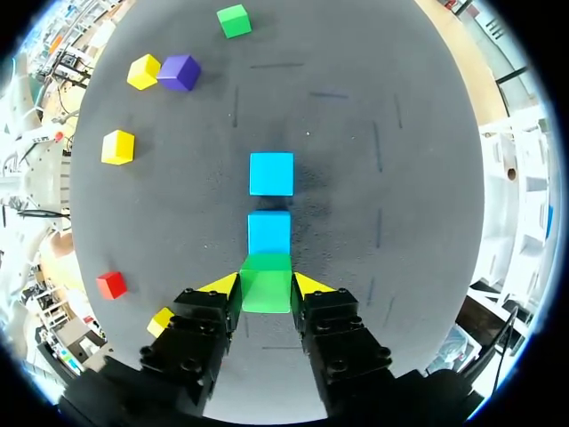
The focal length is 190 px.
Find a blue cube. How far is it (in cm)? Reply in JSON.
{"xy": [271, 173], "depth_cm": 12.8}
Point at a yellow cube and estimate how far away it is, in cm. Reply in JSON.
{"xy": [137, 76], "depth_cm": 12.9}
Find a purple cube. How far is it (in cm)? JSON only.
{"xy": [179, 75], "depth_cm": 12.7}
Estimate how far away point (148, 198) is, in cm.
16.7
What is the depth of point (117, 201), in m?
0.172
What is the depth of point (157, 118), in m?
0.160
